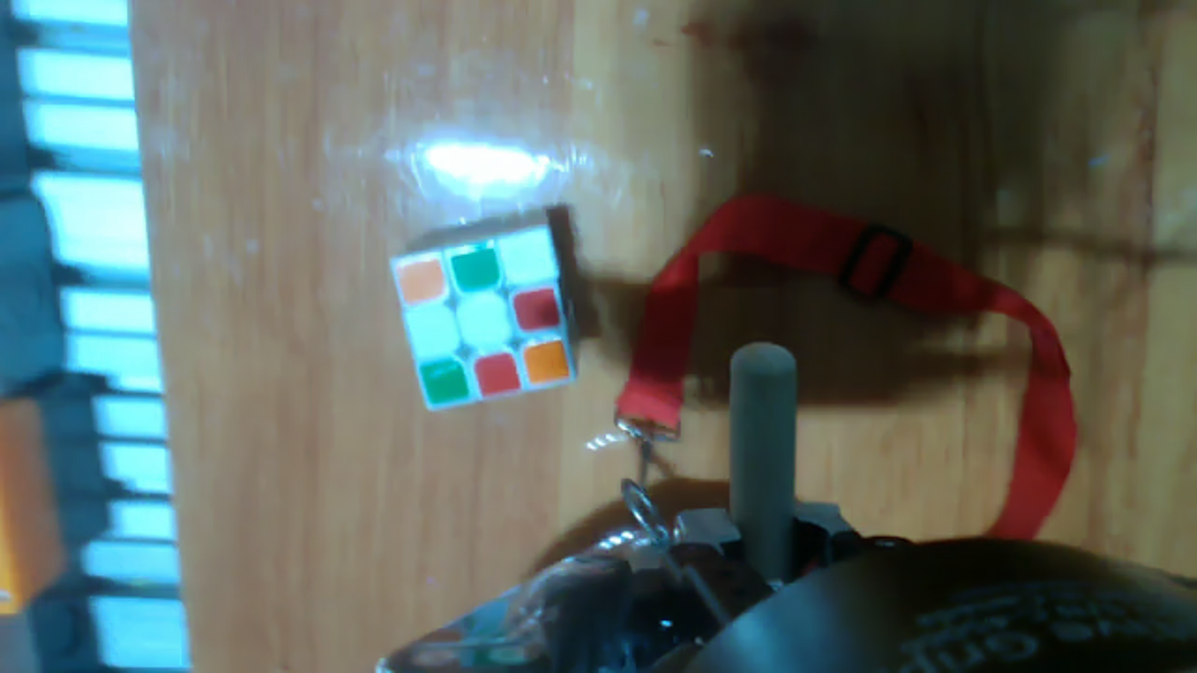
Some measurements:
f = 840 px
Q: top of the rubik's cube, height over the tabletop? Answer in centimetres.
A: 5.8
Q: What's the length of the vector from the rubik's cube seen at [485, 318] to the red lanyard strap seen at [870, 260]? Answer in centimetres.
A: 15.6
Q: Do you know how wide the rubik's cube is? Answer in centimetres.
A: 5.5
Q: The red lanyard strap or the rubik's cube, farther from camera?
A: red lanyard strap
